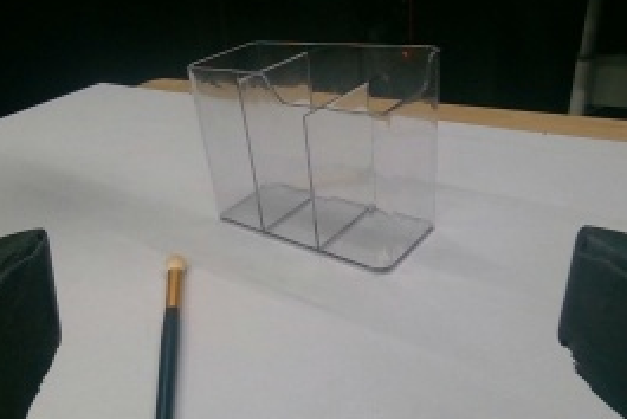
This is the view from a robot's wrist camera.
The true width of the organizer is 13.3 centimetres.
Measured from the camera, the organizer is 25.1 centimetres away.
